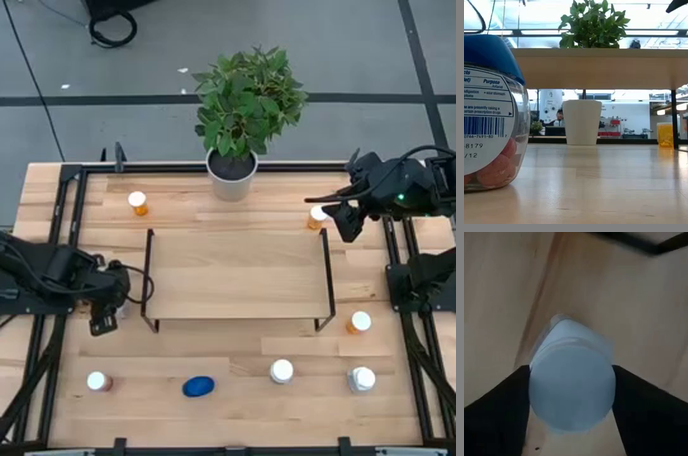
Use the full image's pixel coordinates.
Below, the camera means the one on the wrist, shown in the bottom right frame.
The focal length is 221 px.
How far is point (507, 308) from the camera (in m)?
0.176
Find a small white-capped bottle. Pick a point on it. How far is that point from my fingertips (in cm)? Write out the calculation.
Where the fingertips would meet: at (571, 377), depth ≈ 11.0 cm
Small white-capped bottle: at (571, 384), depth ≈ 9.4 cm
Ahead = object depth - fingertip depth = 9.4 - 11.0 = -1.6 cm
Right of the fingertips ≈ -0.2 cm
Down from the fingertips ≈ 0.0 cm
Distance = √(ahead² + right² + down²) = √((-1.6)² + (-0.2)² + 0.0²) = 1.6 cm
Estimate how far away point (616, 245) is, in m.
0.172
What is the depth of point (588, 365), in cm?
9.3
